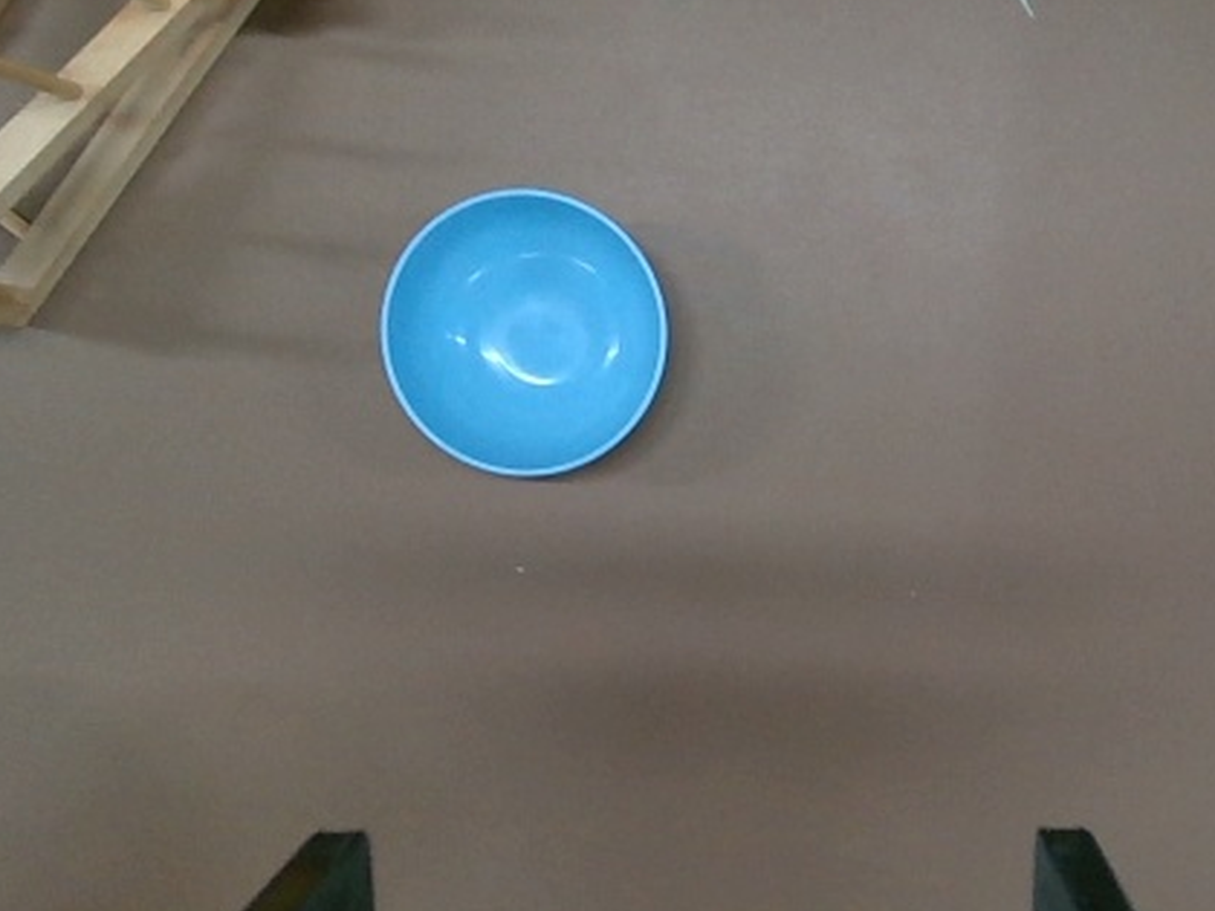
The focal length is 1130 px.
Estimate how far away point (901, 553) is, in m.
0.589
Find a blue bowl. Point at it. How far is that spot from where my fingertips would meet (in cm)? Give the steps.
Where the fingertips would meet: pixel (708, 853), depth: about 16.4 cm
Blue bowl: pixel (522, 328), depth: about 56.4 cm
Forward = object depth - fingertip depth = 56.4 - 16.4 = 40.0 cm
Right of the fingertips: about -11.9 cm
Down from the fingertips: about -11.3 cm
Total distance = sqrt(forward^2 + right^2 + down^2) = sqrt(40.0^2 + (-11.9)^2 + (-11.3)^2) = 43.2 cm
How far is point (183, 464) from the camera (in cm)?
58.4
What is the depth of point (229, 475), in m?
0.585
